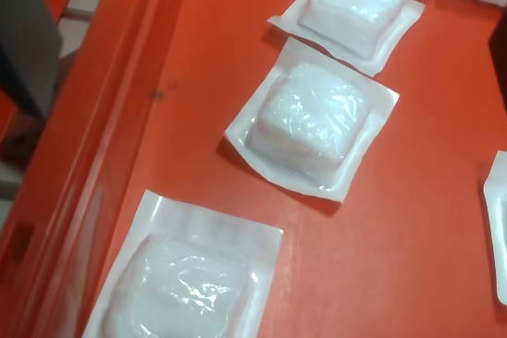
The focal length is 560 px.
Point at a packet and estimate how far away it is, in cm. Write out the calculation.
Pixel: (309, 123)
Edges: (253, 94), (362, 153)
Span in the image = √((362 - 253)² + (153 - 94)²) = 124 px
Physical span ≈ 6.7 cm
Distance from the camera = focal length × physical span / span in the image = 560 × 6.7 / 124 = 30.3 cm
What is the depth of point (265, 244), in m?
0.26
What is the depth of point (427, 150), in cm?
31.4
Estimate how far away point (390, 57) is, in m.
0.35
